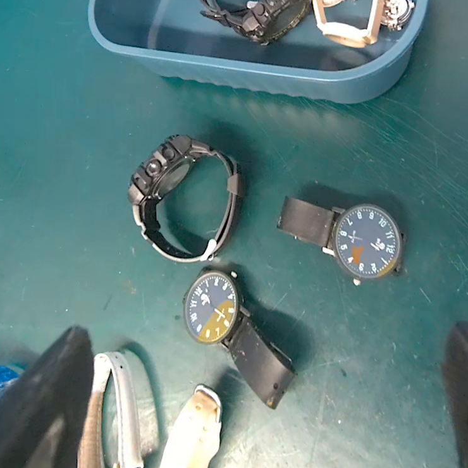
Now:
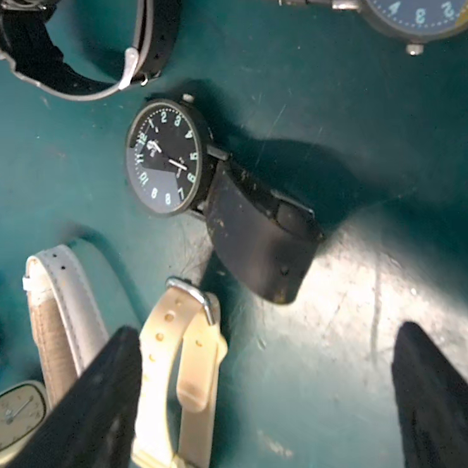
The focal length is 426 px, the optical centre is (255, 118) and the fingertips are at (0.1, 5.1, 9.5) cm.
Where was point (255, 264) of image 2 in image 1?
[262, 380]
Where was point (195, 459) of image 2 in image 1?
out of view
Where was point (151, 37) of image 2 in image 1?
[225, 237]
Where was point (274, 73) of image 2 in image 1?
[284, 273]
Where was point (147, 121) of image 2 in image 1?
[204, 281]
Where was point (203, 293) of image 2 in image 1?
[219, 399]
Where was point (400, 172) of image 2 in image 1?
[342, 347]
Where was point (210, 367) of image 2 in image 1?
[205, 459]
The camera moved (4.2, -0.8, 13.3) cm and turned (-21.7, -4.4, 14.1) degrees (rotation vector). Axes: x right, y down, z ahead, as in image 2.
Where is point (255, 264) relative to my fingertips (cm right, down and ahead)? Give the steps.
Same point in image 1: (262, 380)
Lens distortion: small, but non-square pixels can throw off triangulation
Estimated depth ~ 12.2 cm
Right of the camera ~ 0.0 cm
Down from the camera ~ 3.9 cm
Offset = (right, down, depth) - fingertips = (0.0, 3.9, 12.2) - (0.1, 5.1, 9.5) = (-0.1, -1.2, 2.7) cm
Is that point where the fingertips would close? no
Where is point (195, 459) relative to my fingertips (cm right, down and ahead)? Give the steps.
Same point in image 1: out of view, so can't triangulate
Estimated depth ~ 15.4 cm
Right of the camera ~ -2.2 cm
Down from the camera ~ 11.5 cm
Offset = (right, down, depth) - fingertips = (-2.2, 11.5, 15.4) - (0.1, 5.1, 9.5) = (-2.3, 6.4, 5.9) cm
Is that point where the fingertips would close? no
